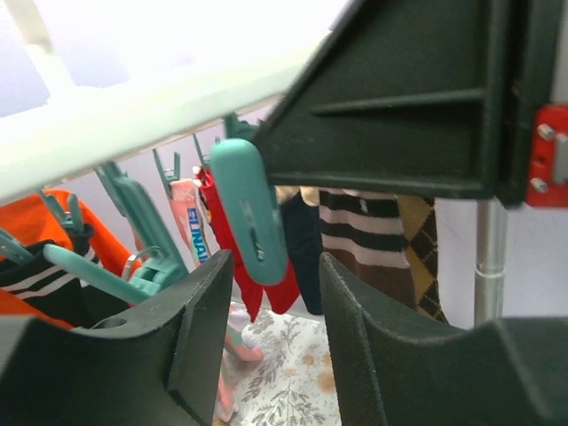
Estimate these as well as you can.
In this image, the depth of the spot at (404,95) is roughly 9.4 cm.
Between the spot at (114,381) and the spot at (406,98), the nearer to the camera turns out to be the spot at (114,381).
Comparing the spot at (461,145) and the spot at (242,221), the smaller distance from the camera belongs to the spot at (461,145).
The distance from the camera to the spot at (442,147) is 9.3 cm.
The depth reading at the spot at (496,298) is 30.8 cm.
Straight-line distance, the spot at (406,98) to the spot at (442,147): 1.6 cm.
